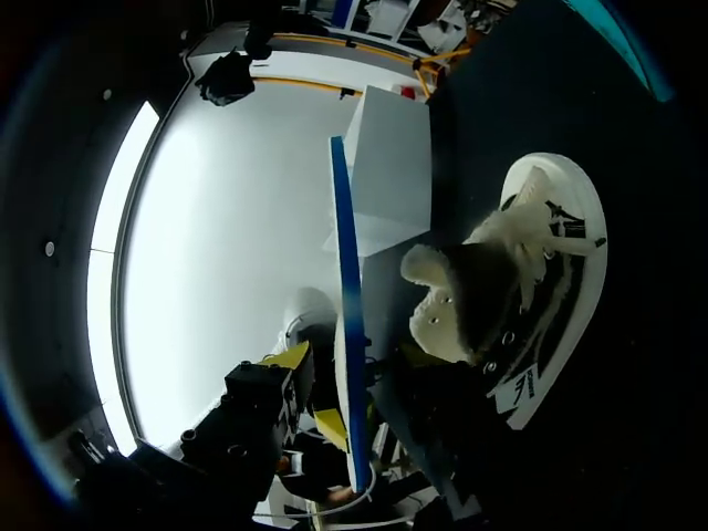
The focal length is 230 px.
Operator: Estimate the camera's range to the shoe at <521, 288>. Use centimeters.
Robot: About 10.1 centimeters
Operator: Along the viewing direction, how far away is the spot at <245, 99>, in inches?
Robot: About 57.0 inches
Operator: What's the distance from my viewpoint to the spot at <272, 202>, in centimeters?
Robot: About 151.5 centimeters
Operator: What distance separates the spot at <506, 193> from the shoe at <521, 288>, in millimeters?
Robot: About 85 millimeters
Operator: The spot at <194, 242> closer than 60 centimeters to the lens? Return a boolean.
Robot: False
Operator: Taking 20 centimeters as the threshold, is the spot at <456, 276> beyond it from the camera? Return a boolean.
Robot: False
